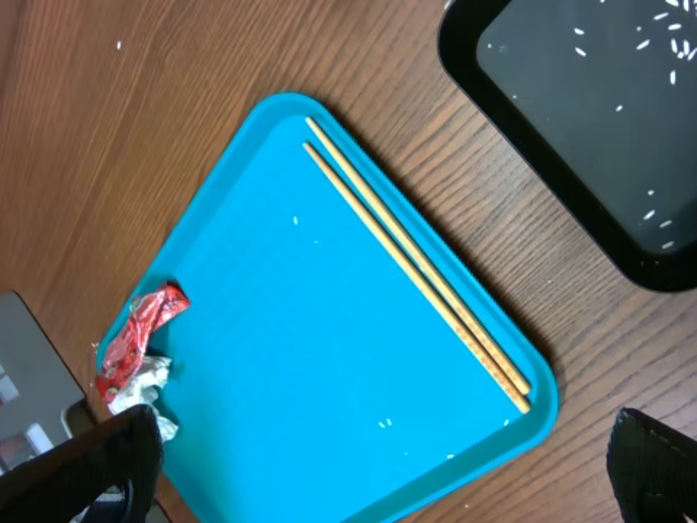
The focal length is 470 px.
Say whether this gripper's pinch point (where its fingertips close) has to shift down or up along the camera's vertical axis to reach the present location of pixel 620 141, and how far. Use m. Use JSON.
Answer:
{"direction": "up", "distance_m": 0.101}

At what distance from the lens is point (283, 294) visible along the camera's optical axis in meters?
0.394

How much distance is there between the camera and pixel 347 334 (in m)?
0.372

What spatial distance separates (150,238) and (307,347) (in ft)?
0.633

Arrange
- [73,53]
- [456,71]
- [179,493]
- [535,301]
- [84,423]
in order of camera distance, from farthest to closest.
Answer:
[84,423]
[179,493]
[73,53]
[535,301]
[456,71]

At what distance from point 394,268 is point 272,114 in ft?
0.473

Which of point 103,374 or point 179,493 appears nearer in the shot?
point 103,374

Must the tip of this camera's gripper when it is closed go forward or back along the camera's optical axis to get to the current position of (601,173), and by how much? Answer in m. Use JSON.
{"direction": "forward", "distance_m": 0.162}

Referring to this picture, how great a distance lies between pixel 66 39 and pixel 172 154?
6.27 inches

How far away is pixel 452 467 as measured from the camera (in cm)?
35.2

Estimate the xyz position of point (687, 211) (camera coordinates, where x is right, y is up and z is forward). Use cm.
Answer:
(18.3, 2.7, 24.0)

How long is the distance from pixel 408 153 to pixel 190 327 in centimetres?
27.7

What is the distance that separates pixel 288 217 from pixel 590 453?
272 mm

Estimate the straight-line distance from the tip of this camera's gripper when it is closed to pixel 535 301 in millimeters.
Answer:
231

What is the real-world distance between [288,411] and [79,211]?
30.5 centimetres

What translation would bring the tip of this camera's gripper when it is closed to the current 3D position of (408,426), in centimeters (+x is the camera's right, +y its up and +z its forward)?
(4.1, -9.4, 27.0)

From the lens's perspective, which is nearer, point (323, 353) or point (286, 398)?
point (323, 353)

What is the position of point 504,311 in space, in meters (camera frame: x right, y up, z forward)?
(0.104, -0.033, 0.308)

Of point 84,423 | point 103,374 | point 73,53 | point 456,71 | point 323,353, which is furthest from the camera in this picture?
point 84,423

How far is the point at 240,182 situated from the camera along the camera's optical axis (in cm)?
38.8

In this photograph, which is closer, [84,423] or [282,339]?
[282,339]

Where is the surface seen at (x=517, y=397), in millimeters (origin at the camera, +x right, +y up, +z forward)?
(115, -92, 311)

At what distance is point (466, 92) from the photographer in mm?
265

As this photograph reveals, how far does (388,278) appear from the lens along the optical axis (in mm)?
341

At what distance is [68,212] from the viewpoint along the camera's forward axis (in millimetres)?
518

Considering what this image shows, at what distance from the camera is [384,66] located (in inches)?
12.09

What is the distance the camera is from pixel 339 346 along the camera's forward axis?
379 millimetres
